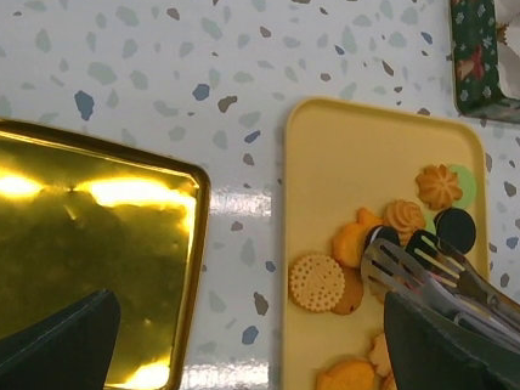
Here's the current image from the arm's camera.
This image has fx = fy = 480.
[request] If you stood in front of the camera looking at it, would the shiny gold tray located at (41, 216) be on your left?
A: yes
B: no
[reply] B: no
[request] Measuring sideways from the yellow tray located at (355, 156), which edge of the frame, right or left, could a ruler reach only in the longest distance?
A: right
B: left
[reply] B: left
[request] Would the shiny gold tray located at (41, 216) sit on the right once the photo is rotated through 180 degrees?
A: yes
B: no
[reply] A: yes
